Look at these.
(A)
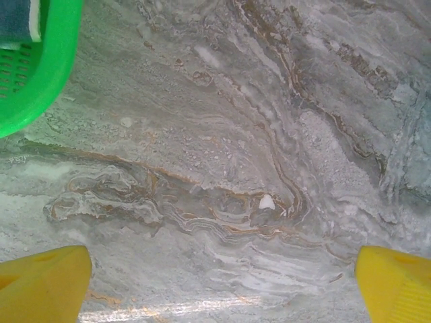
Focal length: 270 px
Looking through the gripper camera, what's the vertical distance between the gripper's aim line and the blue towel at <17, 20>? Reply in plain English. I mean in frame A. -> Relative to where the jaws point in the wrist view, the blue towel at <17, 20> is 3.3 inches up.
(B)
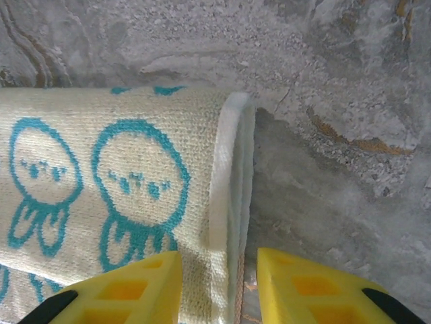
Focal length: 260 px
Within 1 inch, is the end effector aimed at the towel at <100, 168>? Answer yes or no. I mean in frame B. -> no
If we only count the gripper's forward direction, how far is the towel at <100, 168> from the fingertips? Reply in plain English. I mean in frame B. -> Moving straight along its axis, the tool tip reaches the level of the towel at <100, 168> after 1.3 inches.
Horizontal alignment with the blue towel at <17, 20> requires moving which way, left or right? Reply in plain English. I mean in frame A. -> Compared with the jaws, the blue towel at <17, 20> is off to the left.
